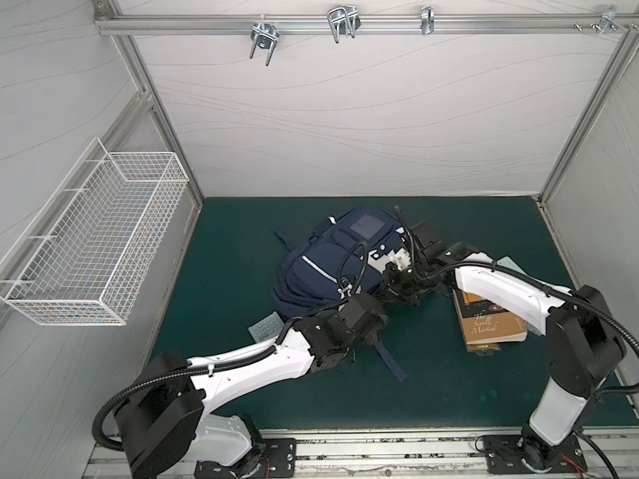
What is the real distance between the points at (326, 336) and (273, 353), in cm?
10.5
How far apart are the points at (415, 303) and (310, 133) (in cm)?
59.2
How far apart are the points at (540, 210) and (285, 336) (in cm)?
103.2
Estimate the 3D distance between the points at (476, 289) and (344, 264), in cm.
25.3
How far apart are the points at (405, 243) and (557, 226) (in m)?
0.78
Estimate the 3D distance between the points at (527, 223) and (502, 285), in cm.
71.8
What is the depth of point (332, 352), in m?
0.59
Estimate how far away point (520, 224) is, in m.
1.20
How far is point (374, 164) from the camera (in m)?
1.16
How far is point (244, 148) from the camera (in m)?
1.10
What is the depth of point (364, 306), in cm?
63.2
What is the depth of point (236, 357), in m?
0.49
